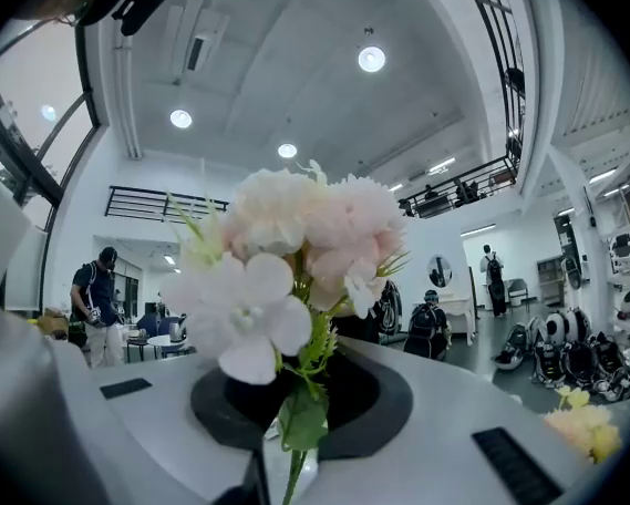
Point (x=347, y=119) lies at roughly 409.9 centimeters from the camera.
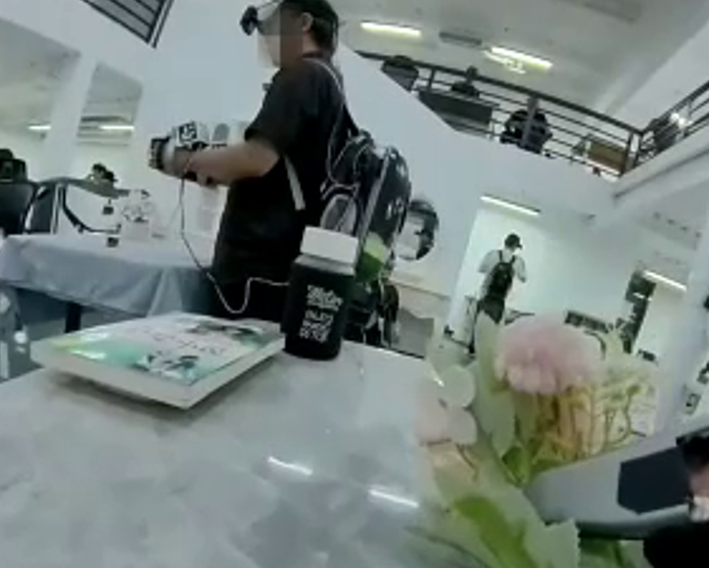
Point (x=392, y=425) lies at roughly 32.5 centimeters from the camera.
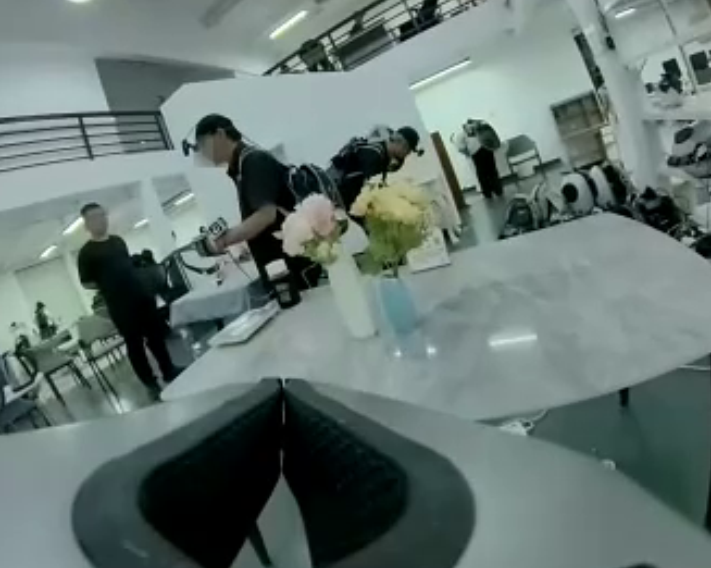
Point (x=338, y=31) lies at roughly 487.7 centimeters from the camera.
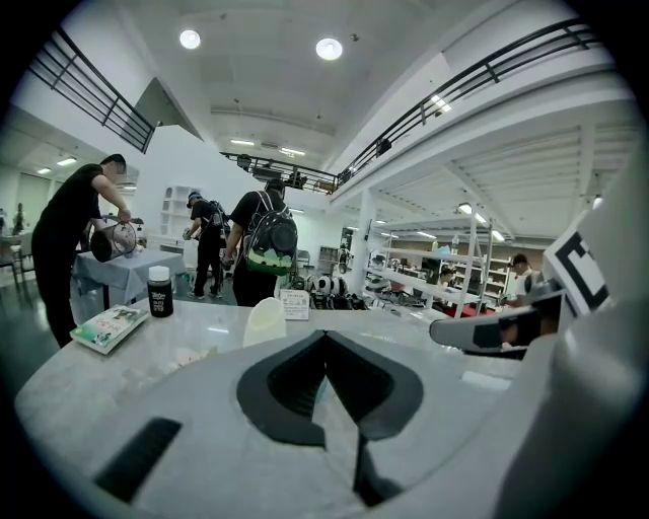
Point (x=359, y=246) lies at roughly 307.8 centimeters from the camera.
